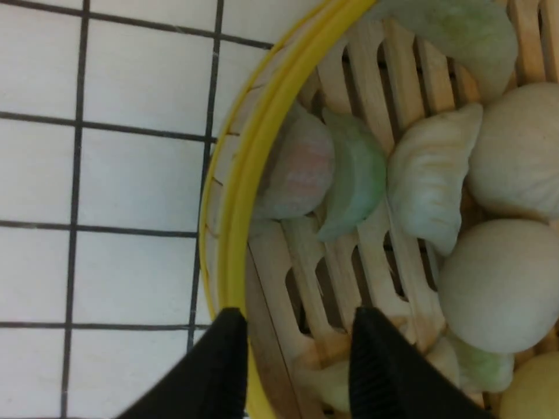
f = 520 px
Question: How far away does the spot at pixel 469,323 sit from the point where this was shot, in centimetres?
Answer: 18.6 cm

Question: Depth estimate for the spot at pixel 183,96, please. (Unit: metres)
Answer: 0.200 m

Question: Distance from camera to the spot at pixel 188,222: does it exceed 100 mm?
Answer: Yep

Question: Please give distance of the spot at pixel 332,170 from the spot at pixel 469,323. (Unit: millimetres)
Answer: 74 mm

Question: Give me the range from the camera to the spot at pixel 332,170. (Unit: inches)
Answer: 6.9 in

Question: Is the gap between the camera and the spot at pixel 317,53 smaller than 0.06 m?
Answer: Nope

